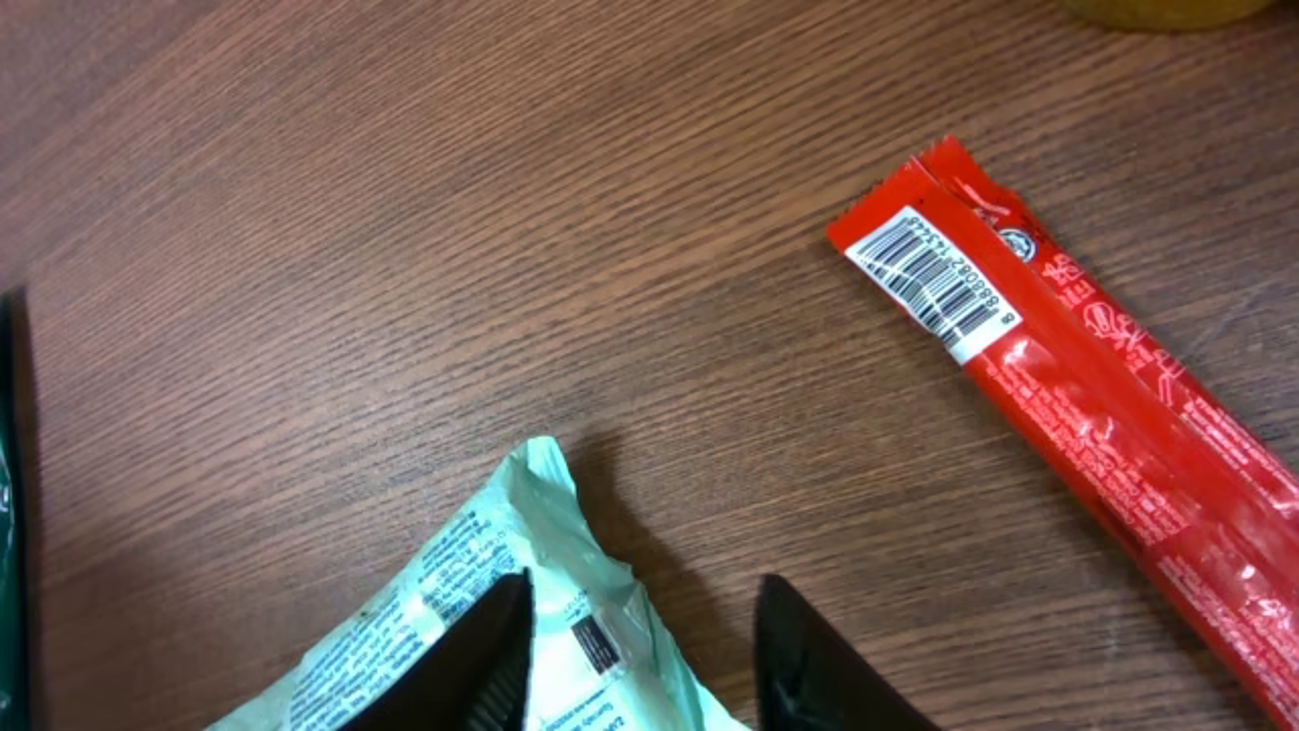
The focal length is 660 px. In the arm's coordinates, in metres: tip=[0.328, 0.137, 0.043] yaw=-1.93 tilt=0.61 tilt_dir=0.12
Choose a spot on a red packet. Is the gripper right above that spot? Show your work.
Red packet: at (1161, 463)
Where the gripper would land: (718, 544)
Error right in the image ≈ 0.080 m
Error up in the image ≈ 0.020 m
Image right, in the arm's axes = (cos(yaw), sin(yaw)) = (cos(-1.93), sin(-1.93)) = (-0.352, -0.936)
Image up, in the arm's axes = (-sin(yaw), cos(yaw)) = (0.936, -0.352)
Move = error right × image right + error up × image up = 0.080 × (-0.352, -0.936) + 0.020 × (0.936, -0.352) = (-0.009, -0.082) m
New position = tip + move = (0.328, 0.137) + (-0.009, -0.082) = (0.319, 0.055) m
Length of the move = √((-0.009)² + (-0.082)²) = 0.082 m
Lined up (within 0.02 m)? 0.082 ≥ 0.02, so no
